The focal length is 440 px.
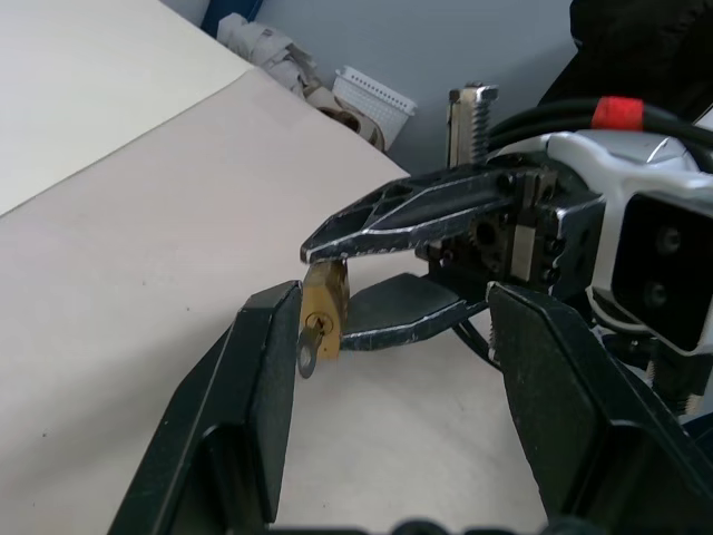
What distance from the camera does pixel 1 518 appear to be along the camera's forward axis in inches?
5.77

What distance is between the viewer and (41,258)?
0.713 feet

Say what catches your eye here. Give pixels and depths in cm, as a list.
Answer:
- padlock (323, 317): 11.9 cm

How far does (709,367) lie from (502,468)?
208 millimetres

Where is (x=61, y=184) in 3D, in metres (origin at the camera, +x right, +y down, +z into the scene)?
(-0.173, -0.050, 0.254)

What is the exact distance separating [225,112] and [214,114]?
1.9 cm

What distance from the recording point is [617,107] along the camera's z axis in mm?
145

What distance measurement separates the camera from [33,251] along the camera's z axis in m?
0.22

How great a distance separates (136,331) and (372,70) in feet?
2.97

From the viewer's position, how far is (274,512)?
0.231ft

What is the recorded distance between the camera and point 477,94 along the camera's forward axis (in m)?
0.14

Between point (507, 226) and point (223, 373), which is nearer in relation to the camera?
point (223, 373)

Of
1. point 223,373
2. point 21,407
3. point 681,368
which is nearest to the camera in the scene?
point 223,373

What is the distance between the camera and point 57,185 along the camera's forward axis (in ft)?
0.82

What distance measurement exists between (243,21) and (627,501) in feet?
3.55

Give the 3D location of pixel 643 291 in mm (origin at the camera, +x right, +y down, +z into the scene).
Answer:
(88, 7, 134)

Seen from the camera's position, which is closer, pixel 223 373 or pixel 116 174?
pixel 223 373

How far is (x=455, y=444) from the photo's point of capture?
0.987 feet
